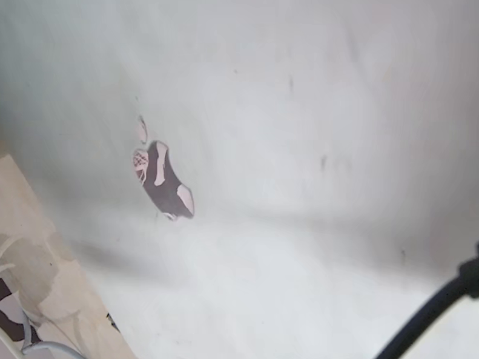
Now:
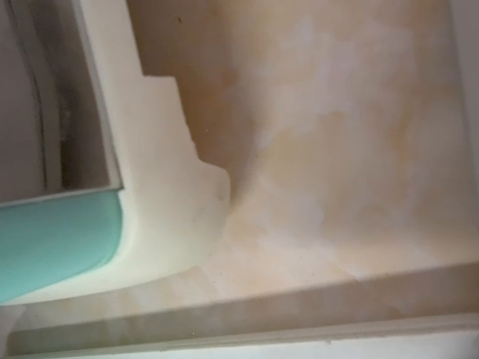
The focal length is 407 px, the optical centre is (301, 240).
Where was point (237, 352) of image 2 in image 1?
out of view
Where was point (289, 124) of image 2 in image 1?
out of view
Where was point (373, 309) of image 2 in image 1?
out of view
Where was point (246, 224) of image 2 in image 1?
out of view
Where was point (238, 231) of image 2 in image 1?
out of view
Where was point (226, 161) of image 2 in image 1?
out of view
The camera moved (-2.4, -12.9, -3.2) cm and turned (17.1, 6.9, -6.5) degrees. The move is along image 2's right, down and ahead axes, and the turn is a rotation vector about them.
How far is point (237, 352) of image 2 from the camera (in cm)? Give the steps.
Same point in image 1: out of view, so can't triangulate
Estimated depth ≈ 13.1 cm
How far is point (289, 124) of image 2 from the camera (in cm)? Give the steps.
Same point in image 1: out of view, so can't triangulate
Estimated depth ≈ 11.6 cm
